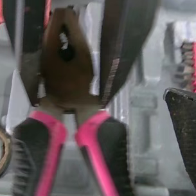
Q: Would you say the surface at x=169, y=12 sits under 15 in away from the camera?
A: yes
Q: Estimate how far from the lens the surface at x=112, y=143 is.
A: around 101 mm
